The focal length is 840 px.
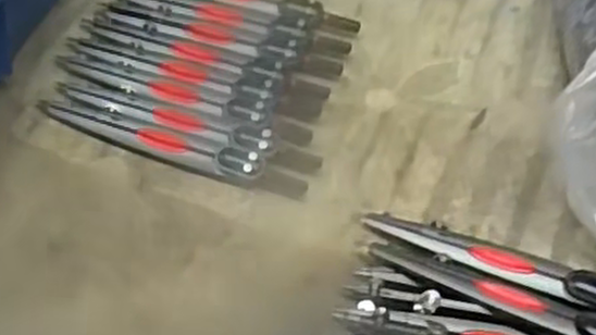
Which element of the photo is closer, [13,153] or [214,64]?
[13,153]

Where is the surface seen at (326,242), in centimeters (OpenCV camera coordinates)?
(1.2, 3.3, 37.3)

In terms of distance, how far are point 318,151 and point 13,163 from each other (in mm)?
142

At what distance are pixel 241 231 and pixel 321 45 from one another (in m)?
0.12

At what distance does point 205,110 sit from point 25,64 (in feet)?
0.31

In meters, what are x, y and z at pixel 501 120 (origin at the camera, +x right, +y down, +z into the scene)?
(0.101, -0.023, 0.440)

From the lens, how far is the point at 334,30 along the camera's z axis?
449 mm

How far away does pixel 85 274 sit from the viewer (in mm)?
343

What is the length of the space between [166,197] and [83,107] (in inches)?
2.50

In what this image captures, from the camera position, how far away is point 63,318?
328mm

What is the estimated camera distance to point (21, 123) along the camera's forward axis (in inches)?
15.25

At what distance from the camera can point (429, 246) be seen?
14.32 inches

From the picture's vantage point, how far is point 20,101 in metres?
0.40

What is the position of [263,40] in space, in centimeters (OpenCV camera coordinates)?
(-1.8, -6.5, 43.6)

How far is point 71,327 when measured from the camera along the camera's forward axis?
32.6 cm

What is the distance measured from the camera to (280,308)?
1.144ft

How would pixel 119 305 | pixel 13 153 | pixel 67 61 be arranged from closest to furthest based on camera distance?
1. pixel 119 305
2. pixel 13 153
3. pixel 67 61

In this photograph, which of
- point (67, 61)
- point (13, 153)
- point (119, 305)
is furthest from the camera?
point (67, 61)

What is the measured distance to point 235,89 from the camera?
0.41 meters

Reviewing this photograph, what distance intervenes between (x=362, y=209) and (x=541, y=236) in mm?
81

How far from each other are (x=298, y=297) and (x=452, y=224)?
0.08 metres

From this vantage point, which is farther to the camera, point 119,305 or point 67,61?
point 67,61

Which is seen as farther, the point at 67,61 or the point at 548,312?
the point at 67,61
